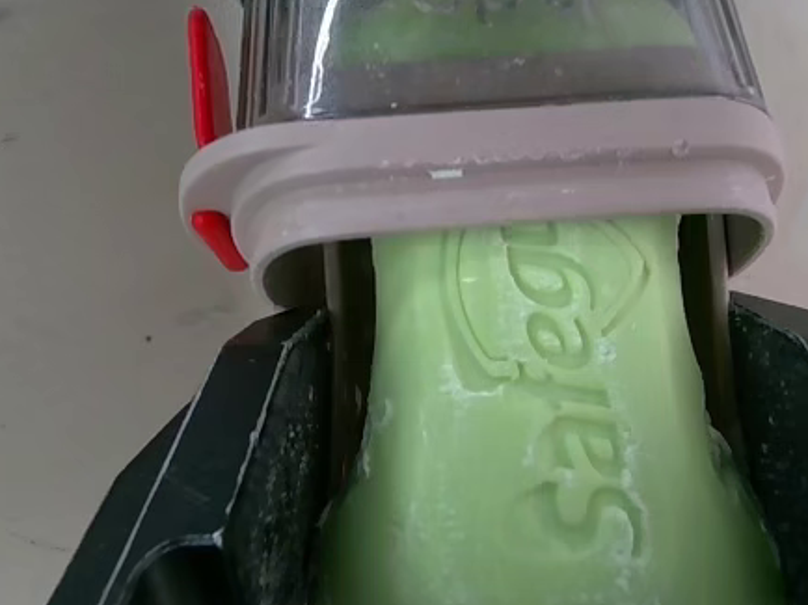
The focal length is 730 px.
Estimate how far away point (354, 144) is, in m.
0.072
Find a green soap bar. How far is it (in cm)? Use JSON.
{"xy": [548, 537], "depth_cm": 6.8}
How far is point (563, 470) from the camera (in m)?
0.070
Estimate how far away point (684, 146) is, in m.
0.072
